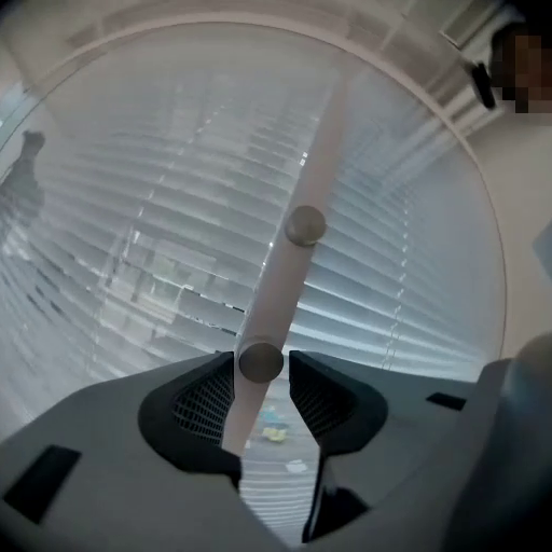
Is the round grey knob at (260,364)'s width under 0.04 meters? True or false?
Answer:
true
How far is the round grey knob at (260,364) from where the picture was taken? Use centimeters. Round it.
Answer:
About 9 centimeters.
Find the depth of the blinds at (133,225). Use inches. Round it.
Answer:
I'd estimate 5 inches.
